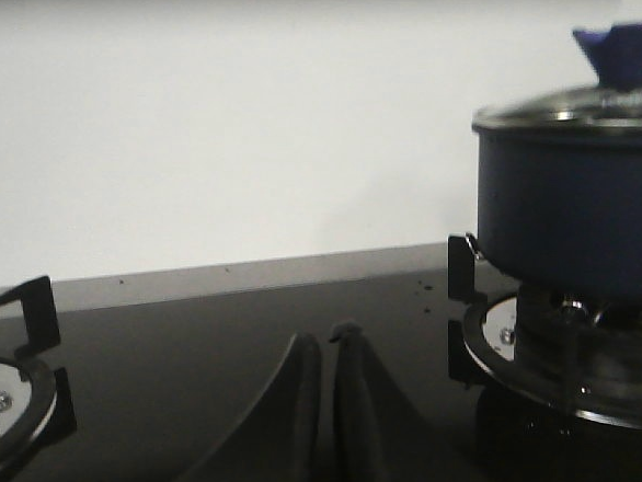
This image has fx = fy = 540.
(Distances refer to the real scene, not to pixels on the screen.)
The segment joining the spot at pixel (x=126, y=205) and the spot at pixel (x=55, y=33) has a length of 6.6 inches.
From the viewpoint of this photo, the spot at pixel (x=585, y=191) is 10.3 inches away.
As the crow flies, the spot at pixel (x=54, y=344) to the spot at pixel (x=311, y=272) is 9.2 inches.
The depth of the spot at pixel (x=311, y=272) is 21.1 inches.
